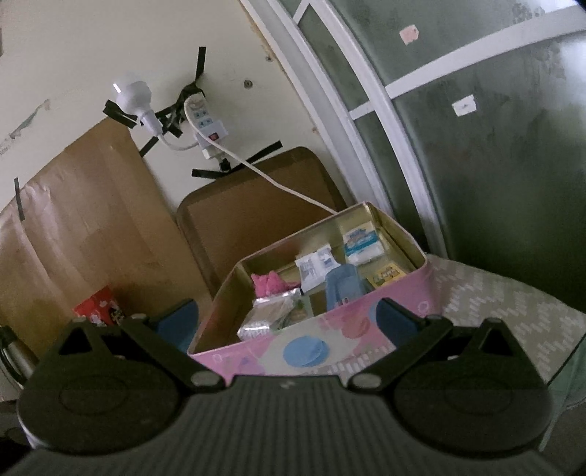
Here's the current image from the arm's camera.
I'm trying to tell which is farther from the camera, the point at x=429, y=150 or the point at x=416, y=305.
point at x=429, y=150

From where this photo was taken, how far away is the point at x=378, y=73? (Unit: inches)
14.2

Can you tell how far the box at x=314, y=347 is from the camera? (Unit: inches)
10.2

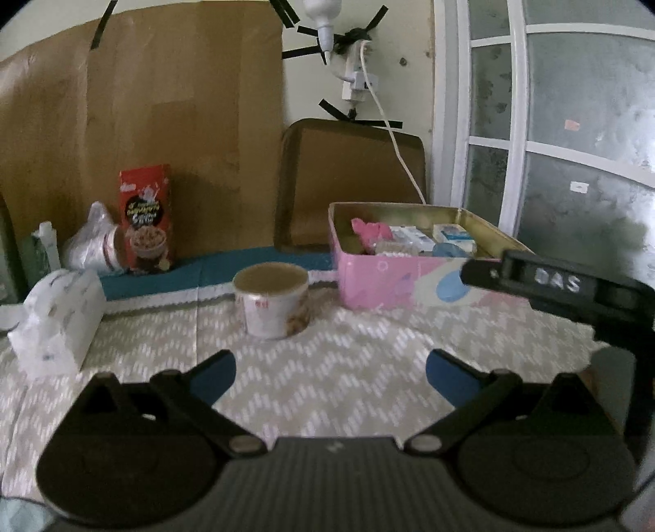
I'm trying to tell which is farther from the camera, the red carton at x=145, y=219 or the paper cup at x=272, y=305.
red carton

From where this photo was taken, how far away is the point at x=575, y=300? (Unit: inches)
4.1

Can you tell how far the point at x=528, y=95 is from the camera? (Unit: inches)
17.2

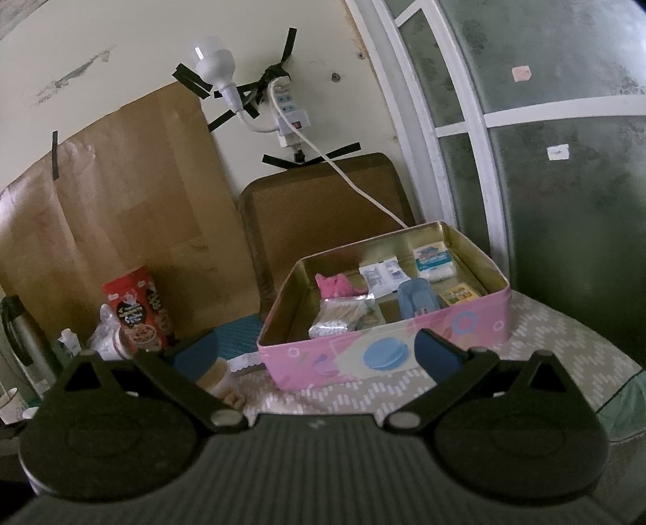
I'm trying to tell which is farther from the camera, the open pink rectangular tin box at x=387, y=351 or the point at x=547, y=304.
point at x=547, y=304

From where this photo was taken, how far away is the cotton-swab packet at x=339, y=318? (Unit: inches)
14.7

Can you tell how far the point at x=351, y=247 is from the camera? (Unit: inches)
22.9

